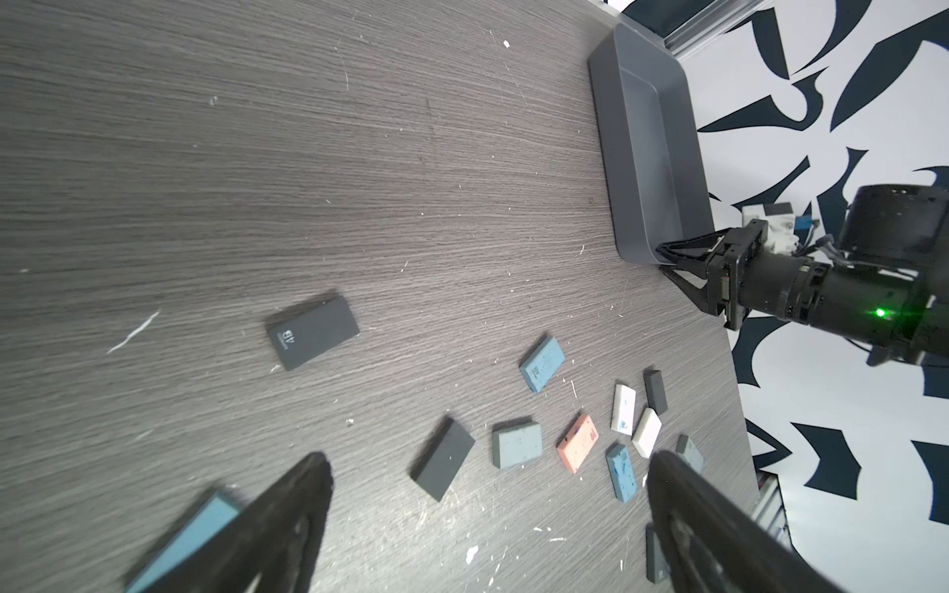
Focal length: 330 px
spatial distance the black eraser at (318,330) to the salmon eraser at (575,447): 9.5 in.
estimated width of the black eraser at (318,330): 1.0 in.
